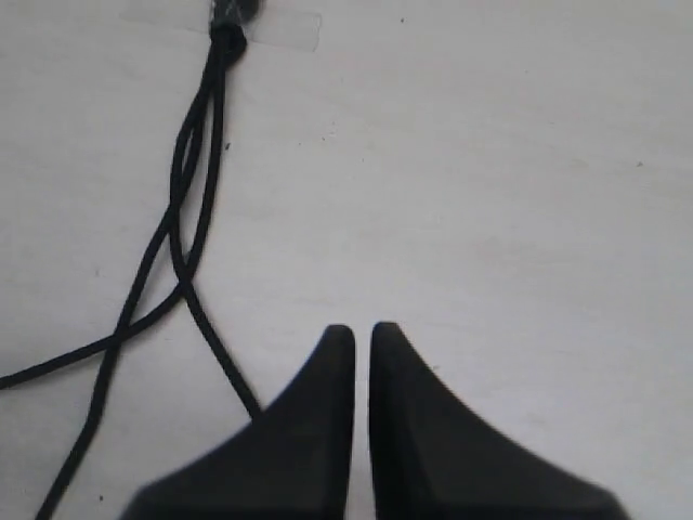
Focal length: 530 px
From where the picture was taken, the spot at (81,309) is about 31.6 cm away.
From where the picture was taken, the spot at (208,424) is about 29.5 cm away.
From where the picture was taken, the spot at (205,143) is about 35.0 cm away.
